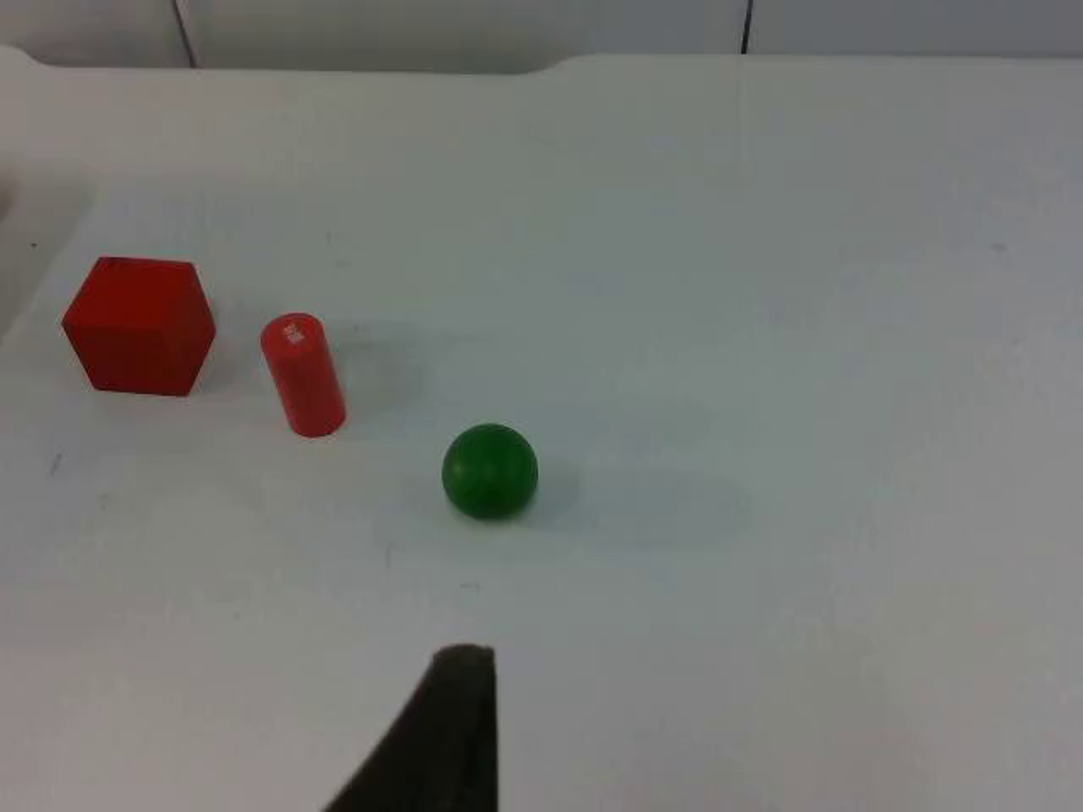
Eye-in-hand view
Input: Relative to the camera, what is the 3D location of the ball? Give three values in meters along the axes x right, y down, z forward.
Output: (-0.022, 0.016, 0.449)
